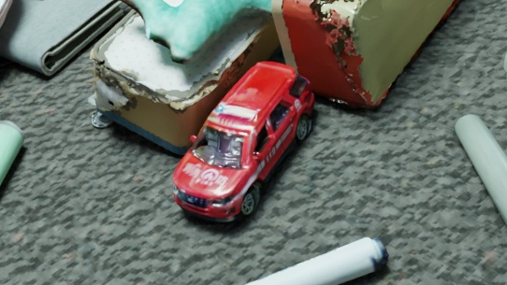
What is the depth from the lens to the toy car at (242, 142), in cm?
53.3
